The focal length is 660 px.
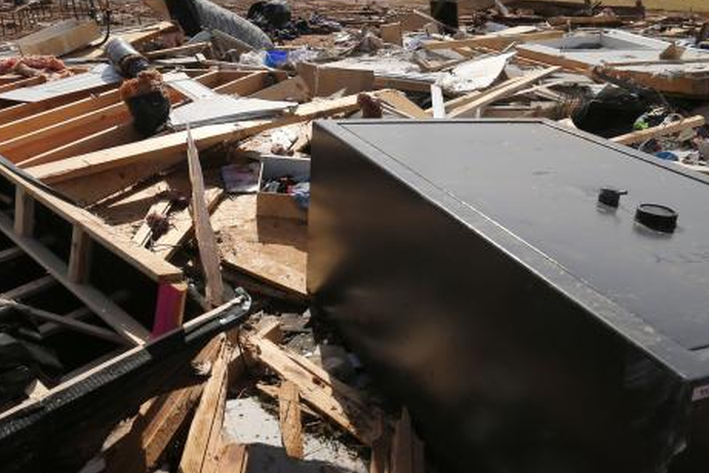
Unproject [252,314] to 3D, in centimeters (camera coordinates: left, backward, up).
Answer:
(61, -393, -47)

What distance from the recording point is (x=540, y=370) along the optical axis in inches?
70.8

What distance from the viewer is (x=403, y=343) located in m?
2.69

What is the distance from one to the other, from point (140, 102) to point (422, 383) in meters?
4.69

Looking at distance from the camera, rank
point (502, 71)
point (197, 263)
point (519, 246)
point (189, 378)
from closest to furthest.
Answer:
point (519, 246)
point (189, 378)
point (197, 263)
point (502, 71)

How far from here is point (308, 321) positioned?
390 centimetres

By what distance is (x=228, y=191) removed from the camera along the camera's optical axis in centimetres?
569

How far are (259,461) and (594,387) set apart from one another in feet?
5.38

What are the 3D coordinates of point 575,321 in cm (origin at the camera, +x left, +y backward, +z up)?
(-56, -163, -21)

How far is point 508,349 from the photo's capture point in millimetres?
1939

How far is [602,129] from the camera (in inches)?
283

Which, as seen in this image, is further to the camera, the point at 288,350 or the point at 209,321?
the point at 288,350

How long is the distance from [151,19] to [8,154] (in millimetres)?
14397

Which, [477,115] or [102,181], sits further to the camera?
[477,115]

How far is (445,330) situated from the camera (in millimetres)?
2313

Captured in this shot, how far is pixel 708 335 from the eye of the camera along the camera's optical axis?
59.3 inches

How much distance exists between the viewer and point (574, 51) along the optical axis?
1096 centimetres

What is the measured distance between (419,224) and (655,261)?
0.83m

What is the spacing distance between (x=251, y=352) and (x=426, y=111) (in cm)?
490

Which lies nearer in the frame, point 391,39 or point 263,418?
point 263,418

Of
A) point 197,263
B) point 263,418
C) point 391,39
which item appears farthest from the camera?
point 391,39

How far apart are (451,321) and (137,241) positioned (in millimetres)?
3056

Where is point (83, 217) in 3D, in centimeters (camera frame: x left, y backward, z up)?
(123, -299, 9)
